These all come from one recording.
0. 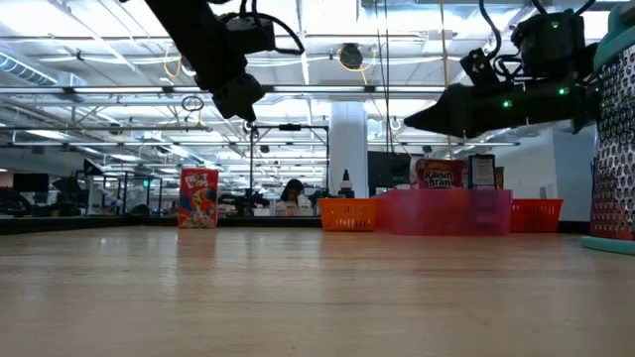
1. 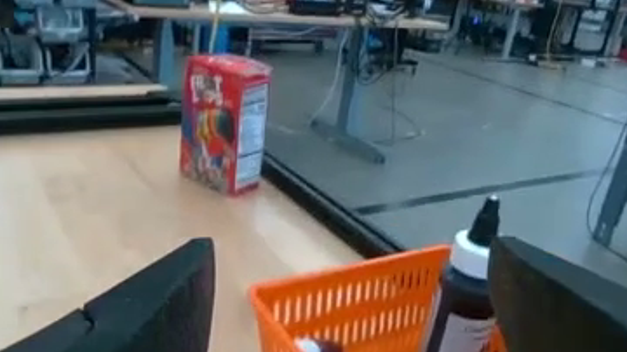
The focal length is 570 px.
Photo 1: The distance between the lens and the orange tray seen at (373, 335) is 0.3 m.
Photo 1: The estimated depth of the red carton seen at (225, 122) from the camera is 0.5 m.
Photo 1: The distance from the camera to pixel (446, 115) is 4.2 m.
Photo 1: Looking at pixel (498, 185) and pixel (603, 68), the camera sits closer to pixel (498, 185).
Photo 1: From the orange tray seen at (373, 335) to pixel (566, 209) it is 2.8 m.
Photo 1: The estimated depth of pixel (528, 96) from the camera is 5.1 m.
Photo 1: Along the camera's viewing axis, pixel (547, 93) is 5.3 m out.
